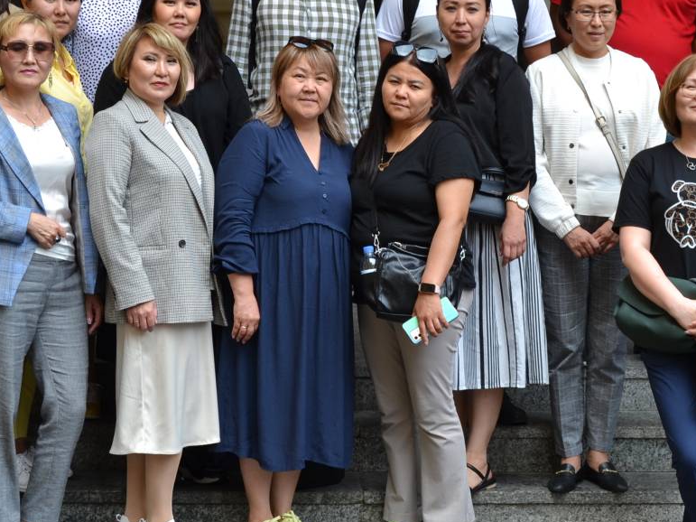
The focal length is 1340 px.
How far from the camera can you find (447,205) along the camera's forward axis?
419 centimetres

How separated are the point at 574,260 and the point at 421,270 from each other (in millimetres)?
760

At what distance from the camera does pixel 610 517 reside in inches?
186

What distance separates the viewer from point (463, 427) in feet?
16.1

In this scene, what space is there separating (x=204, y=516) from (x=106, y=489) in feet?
1.16

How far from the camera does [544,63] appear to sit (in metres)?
4.72

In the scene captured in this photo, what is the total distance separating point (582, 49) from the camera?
4.70 m

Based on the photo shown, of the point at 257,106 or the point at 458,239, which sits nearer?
the point at 458,239

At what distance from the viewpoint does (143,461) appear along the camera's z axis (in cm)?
441

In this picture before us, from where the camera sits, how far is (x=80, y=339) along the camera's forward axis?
4.31 m

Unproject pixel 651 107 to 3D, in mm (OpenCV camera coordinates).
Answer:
(1069, -539, 4691)

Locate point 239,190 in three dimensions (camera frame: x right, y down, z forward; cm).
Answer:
(-35, -23, 427)

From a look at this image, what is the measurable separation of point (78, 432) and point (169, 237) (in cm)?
70

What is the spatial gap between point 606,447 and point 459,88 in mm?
1382

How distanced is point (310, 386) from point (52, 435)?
2.75 ft

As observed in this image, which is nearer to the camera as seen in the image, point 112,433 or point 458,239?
point 458,239

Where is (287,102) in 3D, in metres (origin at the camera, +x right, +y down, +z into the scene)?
(-0.20, -0.51, 4.31)

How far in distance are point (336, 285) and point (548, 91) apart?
106 cm

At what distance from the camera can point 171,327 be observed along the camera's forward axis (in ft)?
13.9

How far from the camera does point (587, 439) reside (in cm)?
483
